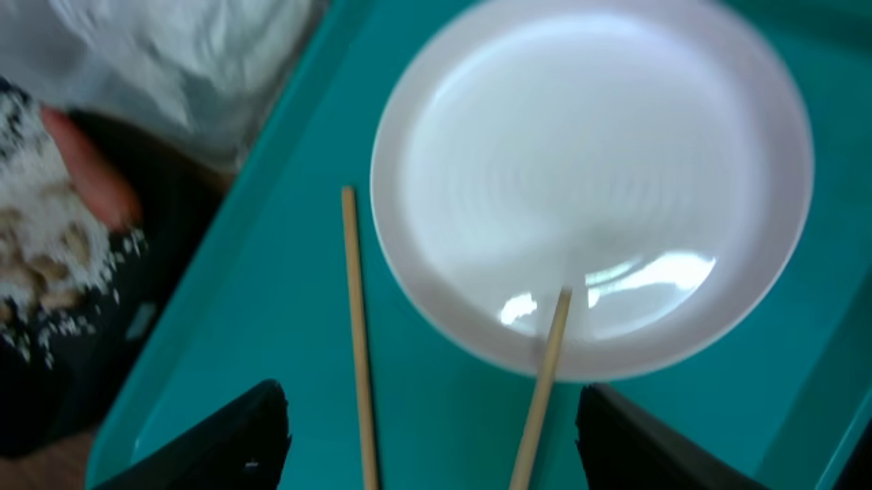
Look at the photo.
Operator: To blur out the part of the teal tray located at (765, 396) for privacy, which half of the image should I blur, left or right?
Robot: right
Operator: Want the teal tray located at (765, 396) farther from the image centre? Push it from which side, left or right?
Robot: left
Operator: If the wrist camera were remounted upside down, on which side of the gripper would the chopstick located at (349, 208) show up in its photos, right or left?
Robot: right
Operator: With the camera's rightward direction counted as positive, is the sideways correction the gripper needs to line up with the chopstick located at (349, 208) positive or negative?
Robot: negative
